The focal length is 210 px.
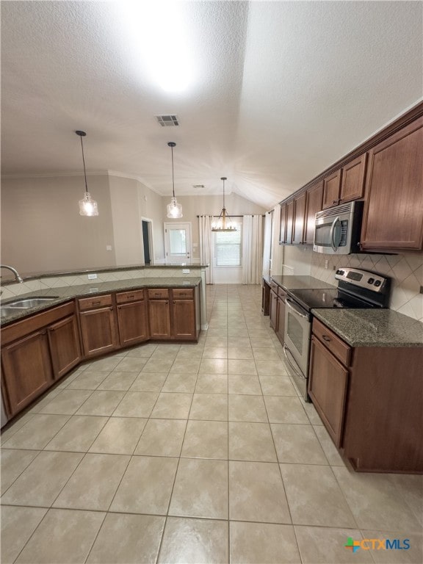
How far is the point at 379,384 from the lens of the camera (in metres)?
1.32

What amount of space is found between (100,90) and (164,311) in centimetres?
243

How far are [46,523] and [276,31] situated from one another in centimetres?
296

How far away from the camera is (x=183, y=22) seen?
1161 millimetres

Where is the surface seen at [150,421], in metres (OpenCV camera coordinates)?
(-0.53, 1.20, 1.82)

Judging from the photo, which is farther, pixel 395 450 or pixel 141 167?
pixel 141 167

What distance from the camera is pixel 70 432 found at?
1720 millimetres

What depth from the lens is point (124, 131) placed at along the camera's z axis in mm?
2514

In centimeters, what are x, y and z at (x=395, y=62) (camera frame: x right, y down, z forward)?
(99, -119, 115)

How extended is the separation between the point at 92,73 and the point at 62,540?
9.48ft

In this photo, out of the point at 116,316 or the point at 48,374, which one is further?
the point at 116,316

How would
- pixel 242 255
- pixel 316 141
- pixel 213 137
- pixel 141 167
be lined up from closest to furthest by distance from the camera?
pixel 316 141 → pixel 213 137 → pixel 141 167 → pixel 242 255

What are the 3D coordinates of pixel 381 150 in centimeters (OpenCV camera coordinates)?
(124, -97, 155)

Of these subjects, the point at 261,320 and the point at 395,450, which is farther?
the point at 261,320

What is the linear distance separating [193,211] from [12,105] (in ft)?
16.1

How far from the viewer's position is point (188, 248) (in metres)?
6.86

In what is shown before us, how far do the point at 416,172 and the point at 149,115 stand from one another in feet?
7.51

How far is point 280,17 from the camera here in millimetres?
1075

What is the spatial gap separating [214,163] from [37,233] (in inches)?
156

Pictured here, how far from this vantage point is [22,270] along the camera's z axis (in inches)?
181

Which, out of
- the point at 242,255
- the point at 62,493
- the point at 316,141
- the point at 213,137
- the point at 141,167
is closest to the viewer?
the point at 62,493

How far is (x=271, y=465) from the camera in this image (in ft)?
4.78

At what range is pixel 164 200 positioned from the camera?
6.68 meters
